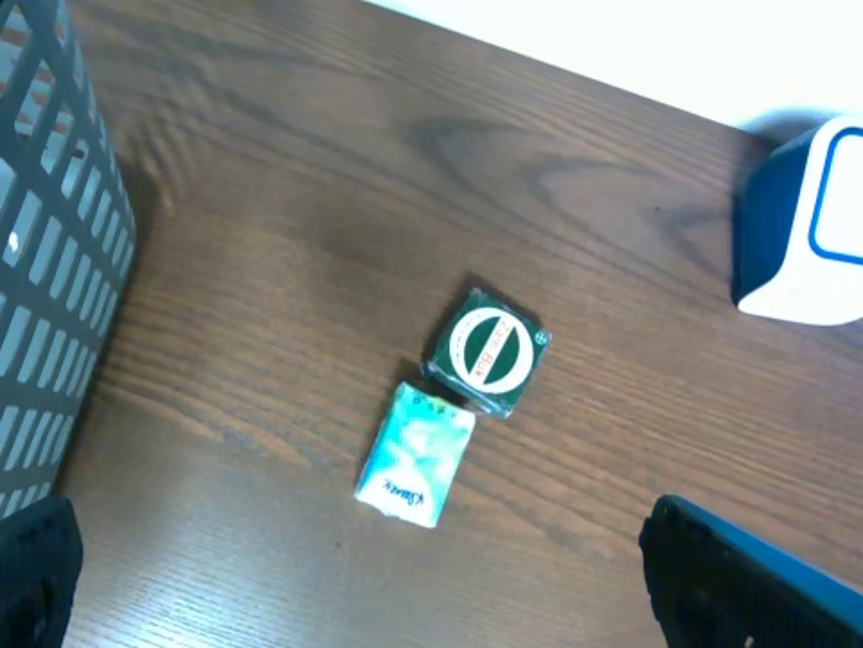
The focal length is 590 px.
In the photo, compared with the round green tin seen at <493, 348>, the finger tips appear lower.
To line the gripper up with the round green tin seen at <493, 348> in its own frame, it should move 0.09 m right and 0.11 m down.
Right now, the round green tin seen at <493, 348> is 0.30 m from the gripper tips.
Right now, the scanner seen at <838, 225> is 0.43 m from the gripper tips.
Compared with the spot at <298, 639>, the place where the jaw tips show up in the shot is higher.
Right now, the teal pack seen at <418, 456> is 0.26 m from the gripper tips.
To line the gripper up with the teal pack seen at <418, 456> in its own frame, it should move 0.04 m right and 0.15 m down.
